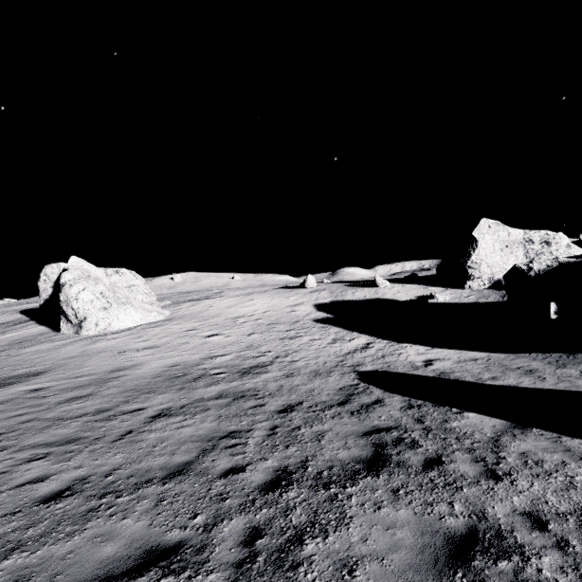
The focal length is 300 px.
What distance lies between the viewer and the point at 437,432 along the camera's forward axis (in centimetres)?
767

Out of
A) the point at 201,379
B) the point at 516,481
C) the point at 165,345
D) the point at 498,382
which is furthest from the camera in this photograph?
the point at 165,345

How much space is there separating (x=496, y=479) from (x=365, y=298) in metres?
29.0

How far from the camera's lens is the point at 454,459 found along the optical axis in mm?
6287

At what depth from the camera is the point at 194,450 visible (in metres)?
7.27

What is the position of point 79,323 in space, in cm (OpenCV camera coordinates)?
(-1912, 305, 2757)

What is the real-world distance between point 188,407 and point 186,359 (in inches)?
293

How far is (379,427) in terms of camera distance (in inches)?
323

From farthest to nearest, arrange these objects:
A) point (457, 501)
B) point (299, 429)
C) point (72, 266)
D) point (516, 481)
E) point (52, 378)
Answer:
point (72, 266) → point (52, 378) → point (299, 429) → point (516, 481) → point (457, 501)

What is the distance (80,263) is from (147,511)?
33.8 meters

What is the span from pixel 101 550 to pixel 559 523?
6497 mm

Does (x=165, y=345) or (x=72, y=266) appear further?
(x=72, y=266)

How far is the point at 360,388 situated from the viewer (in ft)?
39.3

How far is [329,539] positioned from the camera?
4191 mm

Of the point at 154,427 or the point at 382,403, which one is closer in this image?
the point at 154,427

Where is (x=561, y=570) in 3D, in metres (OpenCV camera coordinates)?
(3.20, 3.31, 3.49)

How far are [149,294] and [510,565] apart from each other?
4026 centimetres

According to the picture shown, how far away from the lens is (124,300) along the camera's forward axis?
3123 centimetres

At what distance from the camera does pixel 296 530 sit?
4.42m

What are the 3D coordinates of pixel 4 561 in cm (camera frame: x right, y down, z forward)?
(-393, 372, 414)

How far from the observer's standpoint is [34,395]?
12580 mm

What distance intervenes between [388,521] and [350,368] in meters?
10.6

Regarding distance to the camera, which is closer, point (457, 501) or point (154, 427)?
point (457, 501)
